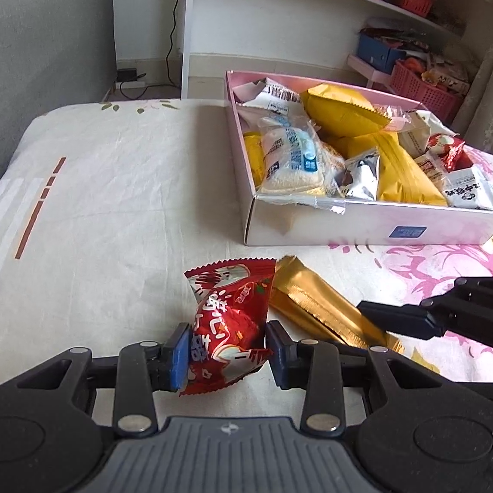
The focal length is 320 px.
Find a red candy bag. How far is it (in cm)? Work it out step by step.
Pixel: (231, 292)
Opposite edges: (227, 385), (230, 259)
Span in pixels = √((230 - 227)² + (385 - 259)²) = 126 px
True span ≈ 6.0 cm
Distance = focal length × true span / span in pixels = 320 × 6.0 / 126 = 15.2 cm
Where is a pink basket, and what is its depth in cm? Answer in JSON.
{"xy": [406, 84], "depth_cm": 81.2}
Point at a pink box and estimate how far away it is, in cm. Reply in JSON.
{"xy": [272, 222], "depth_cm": 20.1}
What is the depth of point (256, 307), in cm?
14.9
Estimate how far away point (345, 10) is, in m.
0.864
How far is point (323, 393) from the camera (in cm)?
7.1
